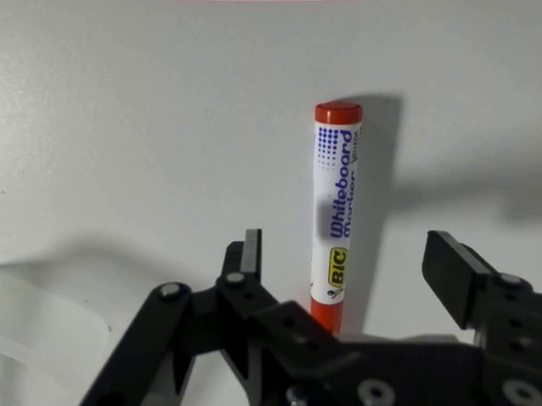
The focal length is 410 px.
Prompt: How distant is the slim white whiteboard marker at column 335, row 214 from the surface at column 278, row 308, in centimeters? Roughly is fine.
Response: Roughly 10 cm.

Prompt: Which of the two, the surface at column 278, row 308 or the surface at column 319, row 230, is further from the camera?
Response: That's the surface at column 319, row 230.

Prompt: For the surface at column 511, row 358 and the surface at column 498, row 168, whose distance to the camera is larger?
Response: The surface at column 498, row 168 is the farther one.

